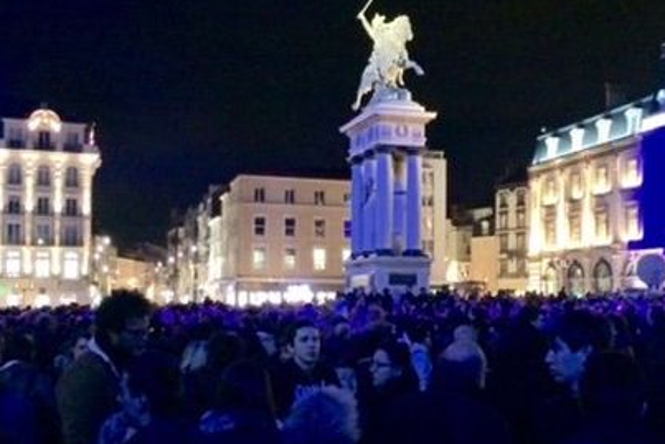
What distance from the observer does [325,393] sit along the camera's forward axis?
487 centimetres

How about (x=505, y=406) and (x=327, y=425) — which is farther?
(x=505, y=406)

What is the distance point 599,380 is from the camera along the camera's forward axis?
16.0 feet

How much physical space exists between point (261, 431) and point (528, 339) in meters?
4.92

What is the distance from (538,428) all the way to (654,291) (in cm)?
2742

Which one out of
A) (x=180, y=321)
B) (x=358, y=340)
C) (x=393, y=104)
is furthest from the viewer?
(x=393, y=104)

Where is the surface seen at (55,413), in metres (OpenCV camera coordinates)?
(-1.52, 1.05, 6.17)

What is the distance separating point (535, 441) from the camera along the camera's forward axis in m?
7.87

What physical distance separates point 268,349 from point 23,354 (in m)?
3.41

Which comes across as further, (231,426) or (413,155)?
(413,155)

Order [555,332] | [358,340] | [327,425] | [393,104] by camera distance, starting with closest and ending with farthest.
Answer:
[327,425], [555,332], [358,340], [393,104]

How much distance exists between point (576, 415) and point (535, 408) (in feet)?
3.77

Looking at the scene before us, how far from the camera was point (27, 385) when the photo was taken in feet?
21.3

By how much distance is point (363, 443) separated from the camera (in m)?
5.77

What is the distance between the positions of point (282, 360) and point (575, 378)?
394 cm

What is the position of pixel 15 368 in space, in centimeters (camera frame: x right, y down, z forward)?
(-193, 90, 688)

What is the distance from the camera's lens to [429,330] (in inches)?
689

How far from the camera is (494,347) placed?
11.7 meters

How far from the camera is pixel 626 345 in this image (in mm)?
11169

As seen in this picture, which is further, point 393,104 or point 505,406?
point 393,104

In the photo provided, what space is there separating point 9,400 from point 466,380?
9.49 feet

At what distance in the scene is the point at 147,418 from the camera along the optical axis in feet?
18.8

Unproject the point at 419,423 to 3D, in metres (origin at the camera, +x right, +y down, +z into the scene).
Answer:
(0.41, 0.95, 5.23)
